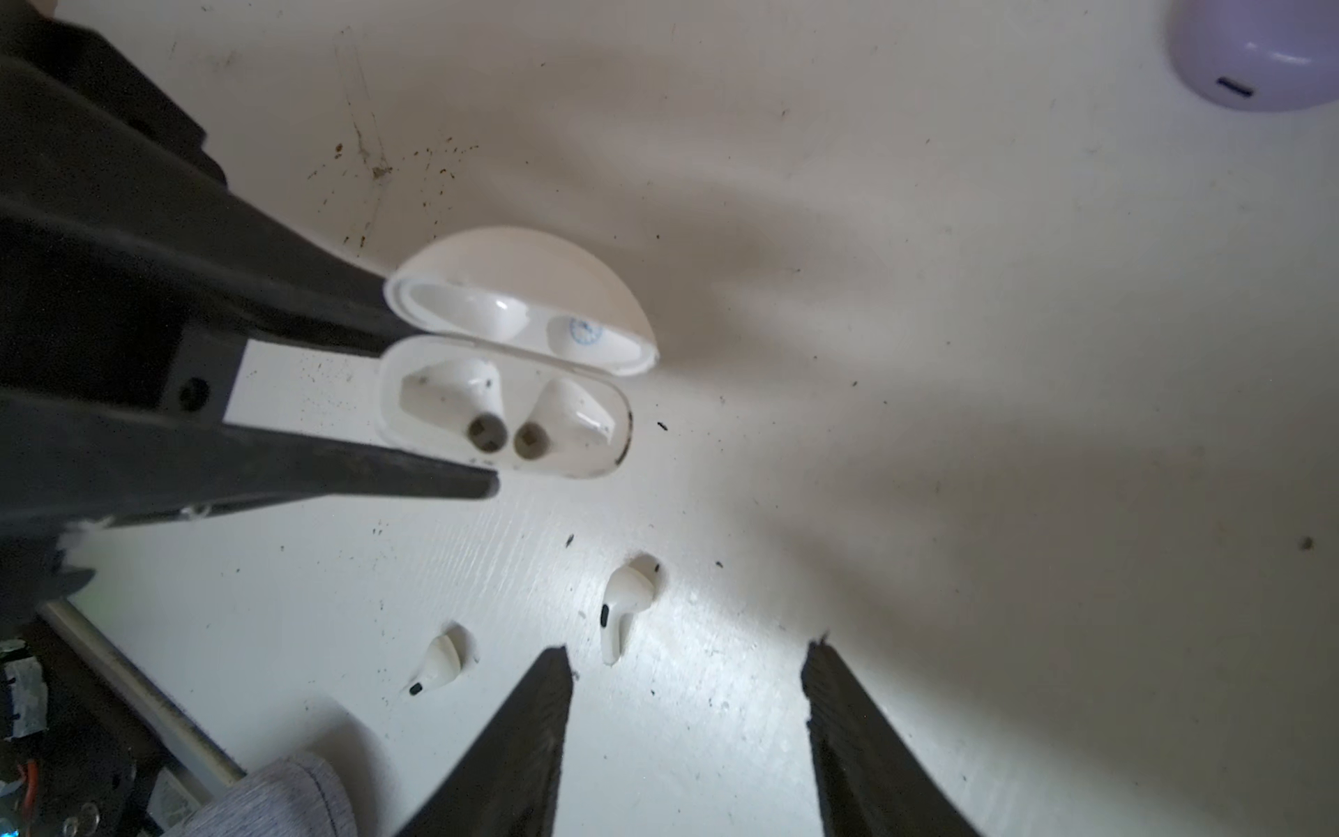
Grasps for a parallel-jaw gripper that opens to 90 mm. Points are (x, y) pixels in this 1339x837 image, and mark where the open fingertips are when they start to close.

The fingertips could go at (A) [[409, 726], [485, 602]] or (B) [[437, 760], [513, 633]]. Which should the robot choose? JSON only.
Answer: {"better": "A", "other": "misses"}

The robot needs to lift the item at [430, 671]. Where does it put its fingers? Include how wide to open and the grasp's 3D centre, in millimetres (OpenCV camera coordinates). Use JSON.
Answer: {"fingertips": [[411, 703], [478, 623]], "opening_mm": 43, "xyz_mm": [-95, 95, 184]}

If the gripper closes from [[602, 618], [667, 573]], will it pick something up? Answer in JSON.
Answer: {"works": false, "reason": "blocked"}

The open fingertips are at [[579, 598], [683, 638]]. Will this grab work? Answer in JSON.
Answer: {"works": true}

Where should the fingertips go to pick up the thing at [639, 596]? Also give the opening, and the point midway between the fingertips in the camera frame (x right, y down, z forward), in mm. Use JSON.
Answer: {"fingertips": [[588, 602], [676, 605]], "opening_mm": 34, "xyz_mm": [-19, 65, 165]}

